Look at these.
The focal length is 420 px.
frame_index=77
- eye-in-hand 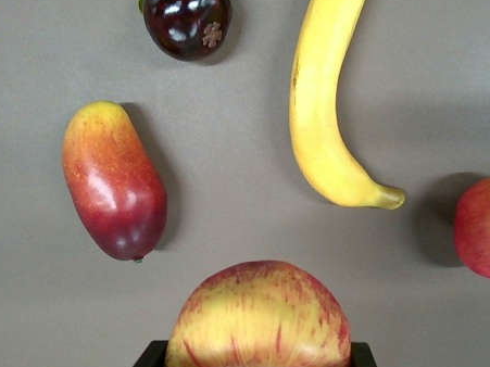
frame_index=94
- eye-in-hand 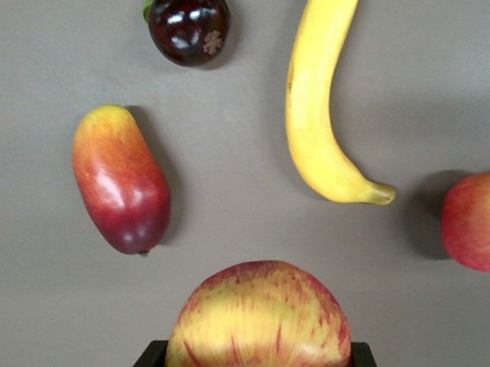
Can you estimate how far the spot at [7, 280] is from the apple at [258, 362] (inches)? 14.9 inches
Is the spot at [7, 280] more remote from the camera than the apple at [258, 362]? Yes
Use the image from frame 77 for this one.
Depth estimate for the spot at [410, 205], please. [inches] 13.2 inches
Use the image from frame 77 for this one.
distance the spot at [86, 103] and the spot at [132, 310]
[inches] 7.3 inches
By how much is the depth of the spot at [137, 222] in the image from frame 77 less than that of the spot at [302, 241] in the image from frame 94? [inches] 2.3 inches
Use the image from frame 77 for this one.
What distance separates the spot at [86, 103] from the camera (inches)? 14.1 inches
